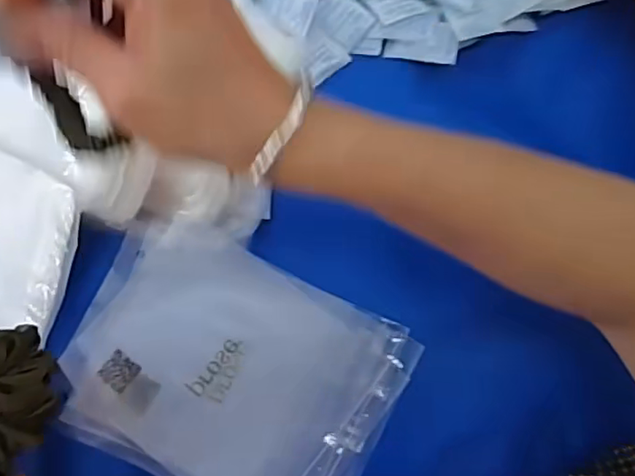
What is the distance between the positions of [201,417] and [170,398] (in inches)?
0.91

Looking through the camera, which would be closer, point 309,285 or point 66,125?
point 66,125

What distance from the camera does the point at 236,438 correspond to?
343mm

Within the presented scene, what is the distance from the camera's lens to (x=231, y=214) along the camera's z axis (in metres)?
0.354

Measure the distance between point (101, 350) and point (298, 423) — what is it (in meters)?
0.133

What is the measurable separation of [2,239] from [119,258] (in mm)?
69

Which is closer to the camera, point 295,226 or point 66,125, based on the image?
point 66,125

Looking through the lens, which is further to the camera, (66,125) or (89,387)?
(89,387)

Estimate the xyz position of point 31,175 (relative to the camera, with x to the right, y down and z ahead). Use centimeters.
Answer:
(-17.0, -3.7, 32.8)

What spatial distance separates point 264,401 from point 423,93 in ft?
0.761

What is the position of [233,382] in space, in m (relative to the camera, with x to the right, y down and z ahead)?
(-0.054, 0.093, 0.350)

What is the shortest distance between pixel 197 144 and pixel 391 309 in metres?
0.200

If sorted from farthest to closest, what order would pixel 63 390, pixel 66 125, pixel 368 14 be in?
pixel 368 14
pixel 63 390
pixel 66 125

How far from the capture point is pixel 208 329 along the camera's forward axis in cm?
35.3

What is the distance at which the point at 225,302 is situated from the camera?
354mm

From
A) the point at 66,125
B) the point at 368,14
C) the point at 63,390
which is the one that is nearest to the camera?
the point at 66,125

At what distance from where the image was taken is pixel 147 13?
186mm

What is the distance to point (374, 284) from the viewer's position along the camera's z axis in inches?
14.35

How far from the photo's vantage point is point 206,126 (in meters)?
0.200

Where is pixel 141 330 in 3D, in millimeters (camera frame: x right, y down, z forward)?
(-113, 60, 350)

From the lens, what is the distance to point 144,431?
34.0 cm

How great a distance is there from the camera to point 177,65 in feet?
0.629

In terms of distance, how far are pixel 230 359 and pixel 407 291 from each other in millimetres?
123
